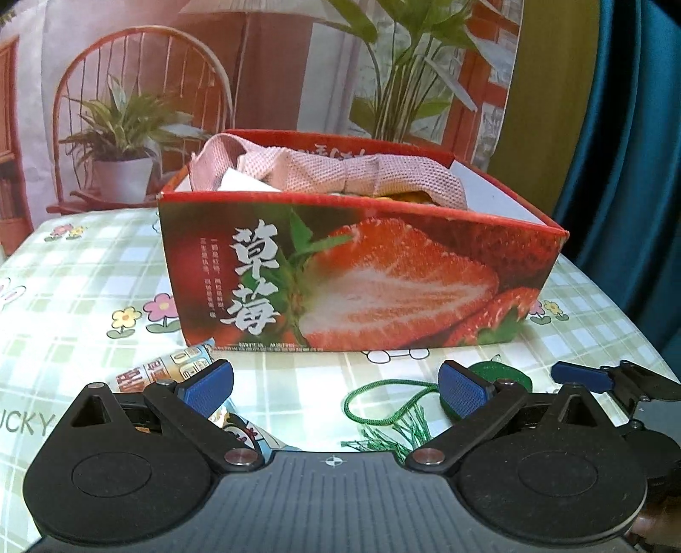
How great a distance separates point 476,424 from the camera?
7.0 cm

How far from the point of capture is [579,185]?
1.869 feet

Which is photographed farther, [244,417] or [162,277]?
[162,277]

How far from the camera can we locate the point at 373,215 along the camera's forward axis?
182mm

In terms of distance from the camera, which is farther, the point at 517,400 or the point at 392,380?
the point at 392,380

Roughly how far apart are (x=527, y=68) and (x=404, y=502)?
75.2cm

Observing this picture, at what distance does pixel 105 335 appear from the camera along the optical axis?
0.730 feet

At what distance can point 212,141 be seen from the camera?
0.263m

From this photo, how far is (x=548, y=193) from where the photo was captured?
64.0cm

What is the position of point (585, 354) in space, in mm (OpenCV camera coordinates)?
(294, 78, 279)

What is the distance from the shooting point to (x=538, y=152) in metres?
0.576

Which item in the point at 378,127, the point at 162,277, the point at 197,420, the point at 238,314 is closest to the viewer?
the point at 197,420

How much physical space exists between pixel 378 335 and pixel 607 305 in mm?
427

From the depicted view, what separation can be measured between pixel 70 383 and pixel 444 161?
18.83 inches

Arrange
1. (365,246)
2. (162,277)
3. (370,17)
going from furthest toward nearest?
(370,17)
(162,277)
(365,246)

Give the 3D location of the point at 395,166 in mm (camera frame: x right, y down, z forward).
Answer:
(65, -130, 319)

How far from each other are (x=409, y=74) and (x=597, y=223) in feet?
1.825

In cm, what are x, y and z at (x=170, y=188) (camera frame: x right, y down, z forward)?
(-10.1, -6.1, 17.2)

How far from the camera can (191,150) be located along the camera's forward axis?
47.6 cm

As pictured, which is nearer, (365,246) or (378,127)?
(365,246)

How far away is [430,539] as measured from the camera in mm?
37

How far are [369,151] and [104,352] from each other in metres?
0.361

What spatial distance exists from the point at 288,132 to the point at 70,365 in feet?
1.098
